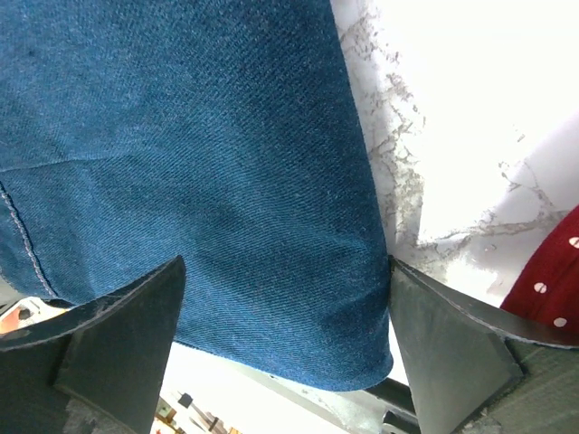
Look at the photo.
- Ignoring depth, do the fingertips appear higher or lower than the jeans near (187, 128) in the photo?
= lower
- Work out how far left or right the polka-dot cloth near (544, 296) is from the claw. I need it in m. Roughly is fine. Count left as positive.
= -0.07
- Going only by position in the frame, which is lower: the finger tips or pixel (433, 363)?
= pixel (433, 363)
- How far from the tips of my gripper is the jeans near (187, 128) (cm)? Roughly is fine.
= 7
